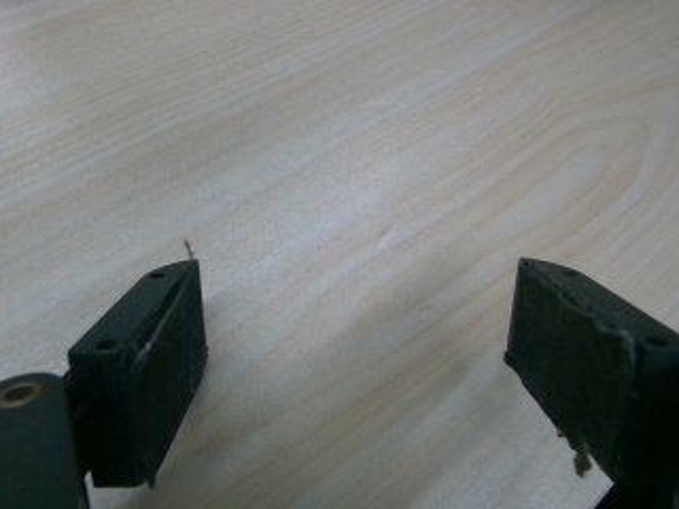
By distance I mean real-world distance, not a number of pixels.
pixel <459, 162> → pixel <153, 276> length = 3.8 in
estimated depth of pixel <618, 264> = 5.4 in
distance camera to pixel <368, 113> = 5.5 in
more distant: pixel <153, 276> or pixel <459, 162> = pixel <459, 162>
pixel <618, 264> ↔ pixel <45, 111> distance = 6.6 in
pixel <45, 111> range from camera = 4.7 in
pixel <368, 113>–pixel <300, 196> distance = 1.4 in
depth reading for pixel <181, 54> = 5.4 in
